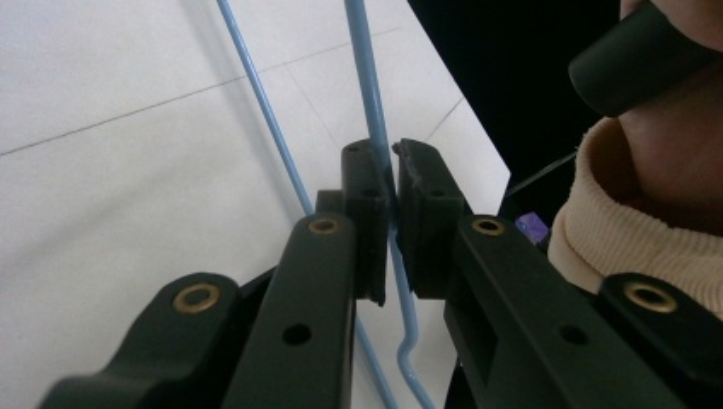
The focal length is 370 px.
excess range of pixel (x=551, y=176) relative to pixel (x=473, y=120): 68.3 cm
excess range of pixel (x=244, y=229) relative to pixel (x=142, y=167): 2.2 cm
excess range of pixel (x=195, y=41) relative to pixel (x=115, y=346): 5.8 cm
